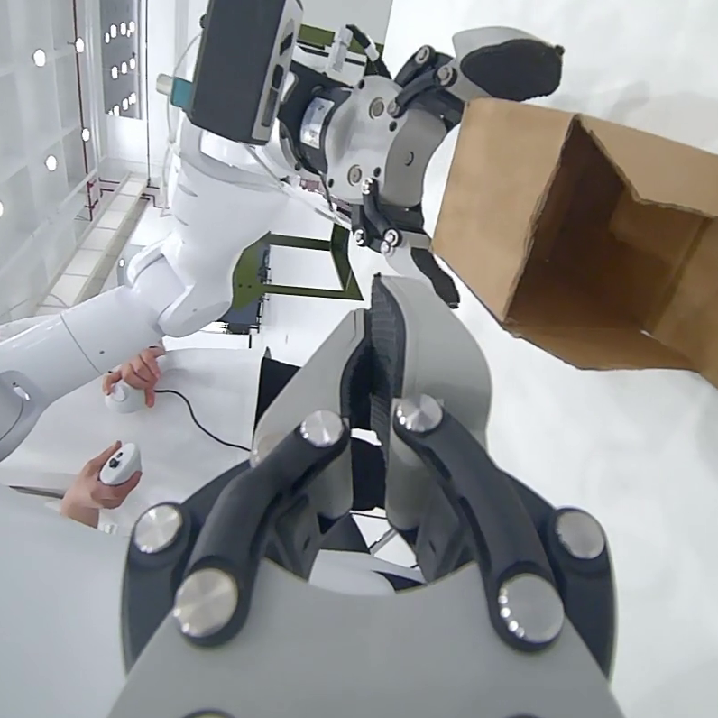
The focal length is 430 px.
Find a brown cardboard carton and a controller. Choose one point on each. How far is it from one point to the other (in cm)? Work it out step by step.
Brown cardboard carton: pixel (613, 246), depth ≈ 21.5 cm
Controller: pixel (124, 462), depth ≈ 68.9 cm
Gap across the image ≈ 63.4 cm
Depth gap = 68.9 - 21.5 = 47.4 cm
Distance = sqrt(gap across the image^2 + depth gap^2) = sqrt(63.4^2 + 47.4^2) = 79.2 cm
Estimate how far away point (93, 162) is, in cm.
598.4
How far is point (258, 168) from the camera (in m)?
0.329
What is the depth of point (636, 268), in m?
0.203
